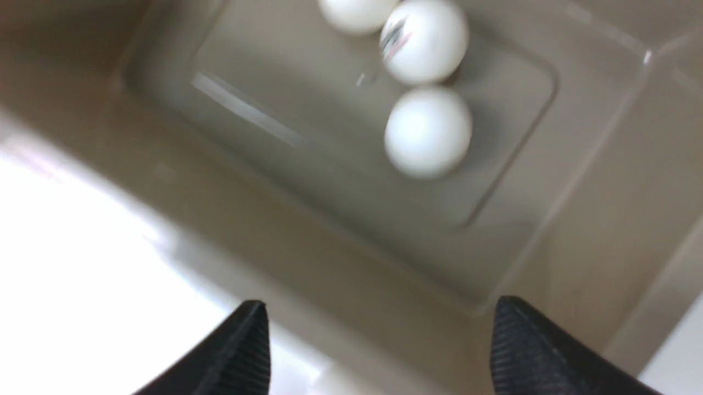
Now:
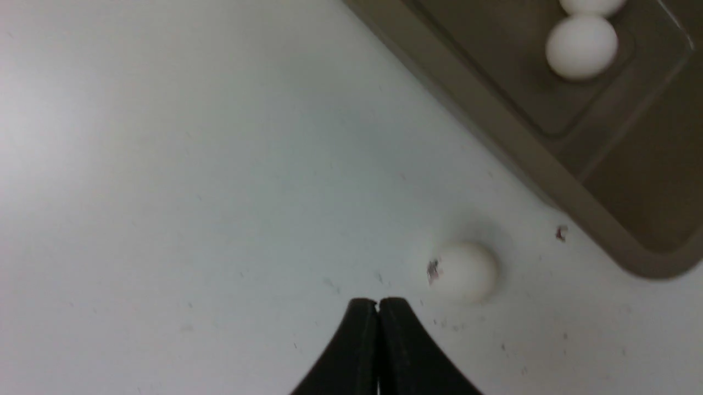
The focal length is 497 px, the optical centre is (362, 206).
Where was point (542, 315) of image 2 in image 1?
out of view
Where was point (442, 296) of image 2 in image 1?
out of view
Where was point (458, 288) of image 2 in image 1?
out of view
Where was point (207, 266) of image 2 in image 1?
out of view
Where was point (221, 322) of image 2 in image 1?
out of view
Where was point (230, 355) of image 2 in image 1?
out of view
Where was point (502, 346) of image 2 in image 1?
out of view
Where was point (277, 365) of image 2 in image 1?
out of view
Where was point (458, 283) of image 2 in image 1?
out of view
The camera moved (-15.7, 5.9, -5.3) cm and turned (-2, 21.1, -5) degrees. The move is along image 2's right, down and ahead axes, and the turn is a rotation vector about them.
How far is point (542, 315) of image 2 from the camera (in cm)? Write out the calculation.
In image 1: out of view, so can't triangulate
Depth: about 32.6 cm
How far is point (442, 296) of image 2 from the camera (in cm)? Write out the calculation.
In image 1: out of view, so can't triangulate
Depth: about 30.7 cm
